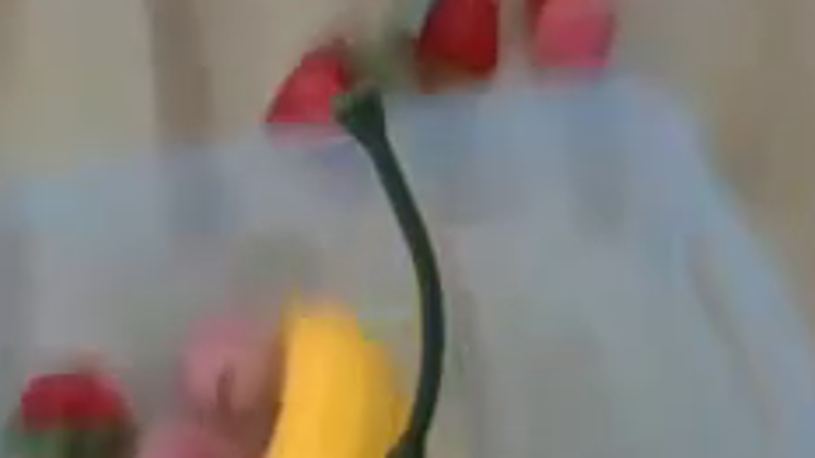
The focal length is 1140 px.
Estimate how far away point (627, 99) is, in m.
0.383
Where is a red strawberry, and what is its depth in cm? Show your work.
Pixel: (71, 431)
Edges: (8, 423), (131, 423)
Span in the image = 131 - 8 = 123 px
Actual span ≈ 3.2 cm
Distance = focal length · actual span / span in the image = 1140 · 3.2 / 123 = 29.7 cm
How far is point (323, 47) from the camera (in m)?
0.401
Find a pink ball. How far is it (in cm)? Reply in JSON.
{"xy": [187, 456], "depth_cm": 29.5}
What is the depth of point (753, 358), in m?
0.332
